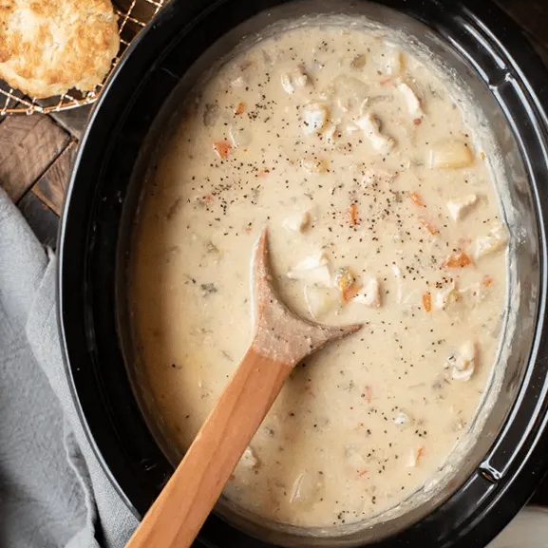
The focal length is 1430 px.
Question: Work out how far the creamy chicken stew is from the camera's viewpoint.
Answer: 710 millimeters

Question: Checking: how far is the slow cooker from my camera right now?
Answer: 689 millimeters

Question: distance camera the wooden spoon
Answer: 652 millimeters

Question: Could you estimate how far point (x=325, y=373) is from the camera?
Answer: 714 millimeters

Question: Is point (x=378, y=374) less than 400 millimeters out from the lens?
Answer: no

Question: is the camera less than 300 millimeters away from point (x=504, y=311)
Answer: no

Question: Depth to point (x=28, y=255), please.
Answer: 799 millimeters

